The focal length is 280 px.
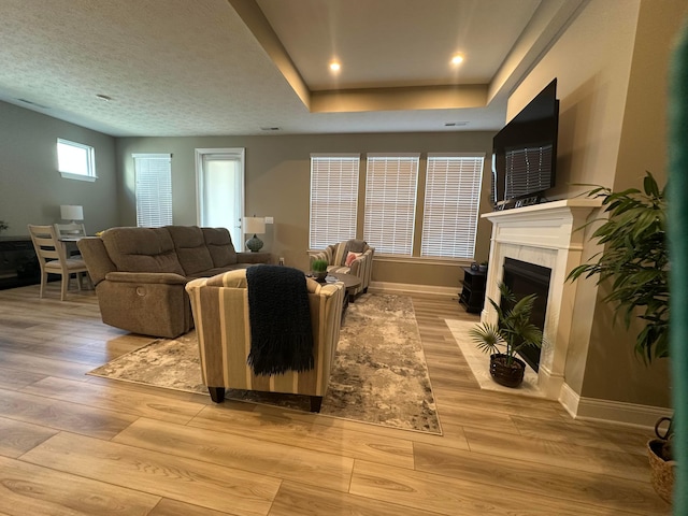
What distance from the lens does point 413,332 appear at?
315 centimetres

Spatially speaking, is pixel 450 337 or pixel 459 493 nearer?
pixel 459 493

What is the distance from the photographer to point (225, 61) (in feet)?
9.30

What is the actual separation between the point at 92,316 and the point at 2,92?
3382mm

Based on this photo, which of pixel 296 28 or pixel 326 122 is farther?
pixel 326 122

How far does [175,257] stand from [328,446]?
124 inches

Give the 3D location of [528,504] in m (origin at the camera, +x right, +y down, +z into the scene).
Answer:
(0.84, 1.13, 1.30)

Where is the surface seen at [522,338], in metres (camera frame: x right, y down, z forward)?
(1.34, 0.60, 2.13)

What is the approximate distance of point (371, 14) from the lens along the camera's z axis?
2490 mm

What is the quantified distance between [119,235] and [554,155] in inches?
154

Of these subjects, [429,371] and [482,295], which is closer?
[429,371]

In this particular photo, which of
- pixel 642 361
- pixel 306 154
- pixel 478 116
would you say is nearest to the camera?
pixel 642 361

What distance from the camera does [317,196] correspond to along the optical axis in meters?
5.19

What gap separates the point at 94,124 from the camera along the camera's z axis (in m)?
4.98

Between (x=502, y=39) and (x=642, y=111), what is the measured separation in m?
1.75

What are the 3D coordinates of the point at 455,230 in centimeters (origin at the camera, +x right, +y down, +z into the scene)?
(190, -47, 484)

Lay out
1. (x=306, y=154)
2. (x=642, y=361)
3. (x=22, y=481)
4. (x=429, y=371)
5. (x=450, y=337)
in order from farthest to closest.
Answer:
(x=306, y=154), (x=450, y=337), (x=429, y=371), (x=642, y=361), (x=22, y=481)

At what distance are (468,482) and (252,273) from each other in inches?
60.7

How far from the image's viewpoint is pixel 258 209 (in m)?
5.41

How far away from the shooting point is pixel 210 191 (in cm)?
566

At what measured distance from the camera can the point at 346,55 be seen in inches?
122

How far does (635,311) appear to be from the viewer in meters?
1.72

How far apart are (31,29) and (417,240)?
4.99m
